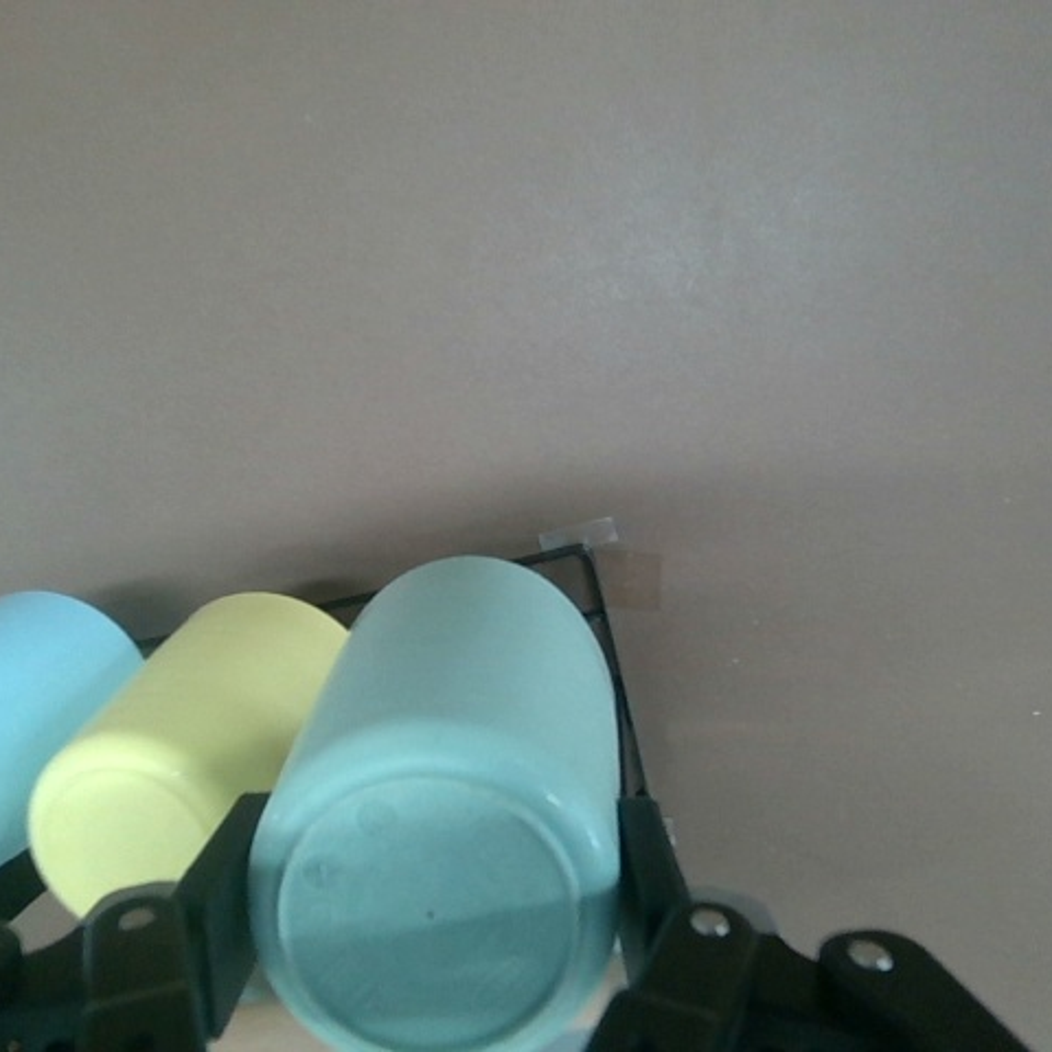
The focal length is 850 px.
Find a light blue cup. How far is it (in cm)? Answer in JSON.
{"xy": [432, 855], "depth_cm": 11.9}
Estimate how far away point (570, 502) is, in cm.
33.7
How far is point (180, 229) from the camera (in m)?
0.332
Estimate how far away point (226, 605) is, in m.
0.269
